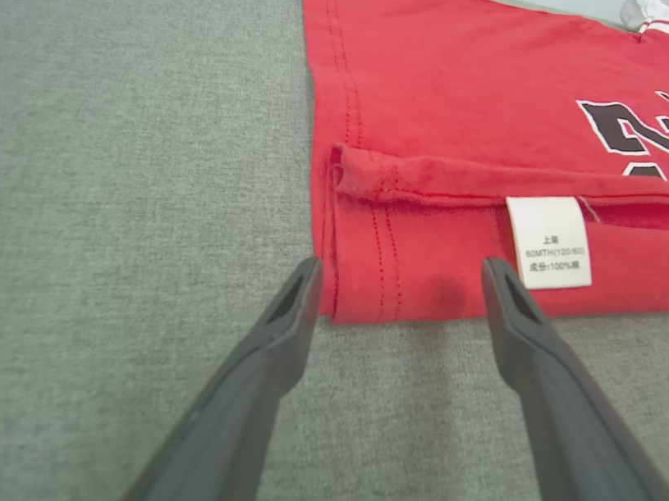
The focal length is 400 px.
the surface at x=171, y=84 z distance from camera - 15.6 cm
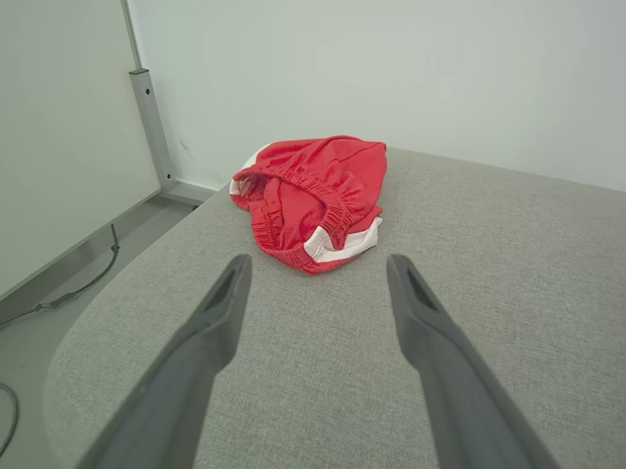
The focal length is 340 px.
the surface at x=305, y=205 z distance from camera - 30.5 cm
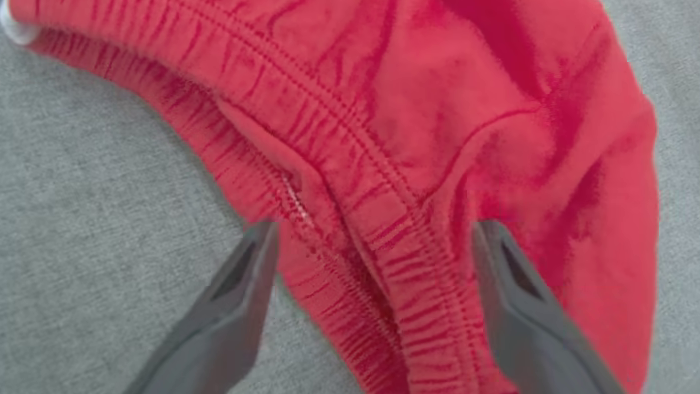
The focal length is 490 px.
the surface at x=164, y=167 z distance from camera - 13.9 cm
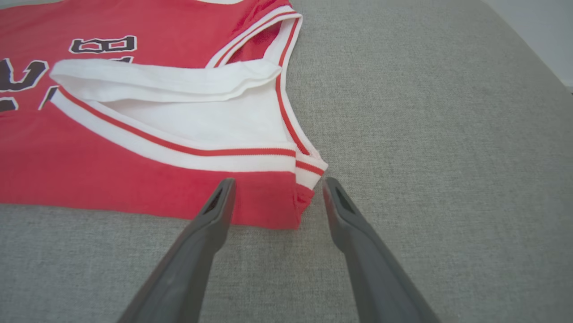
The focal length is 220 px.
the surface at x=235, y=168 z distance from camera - 11.8 cm
